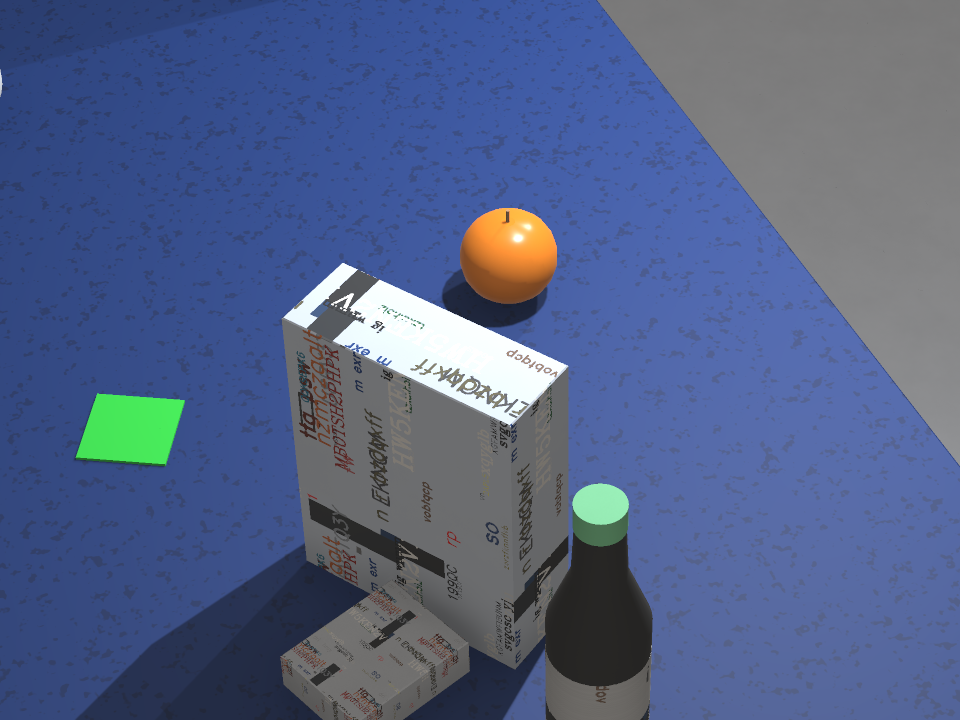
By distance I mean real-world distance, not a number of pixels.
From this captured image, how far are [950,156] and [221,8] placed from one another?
1301 mm

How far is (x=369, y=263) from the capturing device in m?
1.845

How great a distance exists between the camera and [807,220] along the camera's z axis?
3.030 metres

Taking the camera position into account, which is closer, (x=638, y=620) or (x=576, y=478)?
(x=638, y=620)

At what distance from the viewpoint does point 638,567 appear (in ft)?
5.333

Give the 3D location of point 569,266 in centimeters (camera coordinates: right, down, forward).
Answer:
(6.5, -6.8, 183.7)

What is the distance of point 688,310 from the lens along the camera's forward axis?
180.0cm

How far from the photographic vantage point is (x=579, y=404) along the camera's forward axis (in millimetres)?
1734

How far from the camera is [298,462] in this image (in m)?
1.571

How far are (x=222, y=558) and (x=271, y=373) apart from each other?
0.568 feet

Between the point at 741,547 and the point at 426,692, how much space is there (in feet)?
0.775

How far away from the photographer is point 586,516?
1344 mm

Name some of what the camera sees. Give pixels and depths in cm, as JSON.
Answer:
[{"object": "box", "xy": [430, 458], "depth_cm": 148.4}]

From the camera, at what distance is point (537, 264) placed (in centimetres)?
177.1

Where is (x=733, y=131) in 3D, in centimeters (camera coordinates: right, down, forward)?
(31.5, -28.4, 315.6)

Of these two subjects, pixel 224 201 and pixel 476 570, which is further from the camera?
pixel 224 201

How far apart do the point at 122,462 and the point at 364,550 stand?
8.28 inches

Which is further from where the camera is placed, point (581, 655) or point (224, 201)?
point (224, 201)
